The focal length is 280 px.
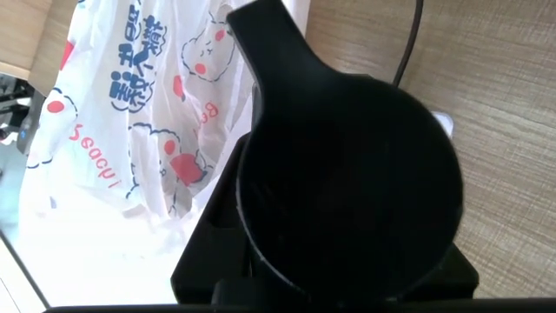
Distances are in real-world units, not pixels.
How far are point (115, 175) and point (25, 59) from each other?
437mm

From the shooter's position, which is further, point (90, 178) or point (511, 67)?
point (90, 178)

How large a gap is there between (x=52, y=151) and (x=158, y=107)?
0.122 meters

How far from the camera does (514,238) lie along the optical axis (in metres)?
0.184

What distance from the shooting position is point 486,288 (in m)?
0.187

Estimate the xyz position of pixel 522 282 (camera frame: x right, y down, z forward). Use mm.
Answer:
(158, 82, 179)

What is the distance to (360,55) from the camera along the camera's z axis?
0.241m

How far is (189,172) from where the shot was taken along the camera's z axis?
0.325 meters

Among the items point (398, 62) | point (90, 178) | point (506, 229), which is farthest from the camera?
point (90, 178)

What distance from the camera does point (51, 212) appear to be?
0.853 ft

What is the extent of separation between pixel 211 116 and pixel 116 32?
0.118 metres

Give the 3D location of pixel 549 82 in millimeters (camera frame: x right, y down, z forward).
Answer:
(182, -48, 186)

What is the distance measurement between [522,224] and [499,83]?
98mm

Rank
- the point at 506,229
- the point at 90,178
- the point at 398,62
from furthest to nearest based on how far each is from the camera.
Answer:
1. the point at 90,178
2. the point at 398,62
3. the point at 506,229

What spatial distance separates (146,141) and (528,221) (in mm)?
354

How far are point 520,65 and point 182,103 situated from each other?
0.314m

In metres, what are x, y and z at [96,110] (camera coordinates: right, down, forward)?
(-0.181, -0.044, 0.284)

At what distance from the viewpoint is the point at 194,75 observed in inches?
12.26

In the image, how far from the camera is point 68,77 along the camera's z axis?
246 millimetres

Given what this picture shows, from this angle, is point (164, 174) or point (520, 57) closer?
point (520, 57)

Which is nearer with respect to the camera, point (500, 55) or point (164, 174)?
point (500, 55)

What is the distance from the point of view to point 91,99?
26.5 centimetres

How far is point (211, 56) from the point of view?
0.305 meters
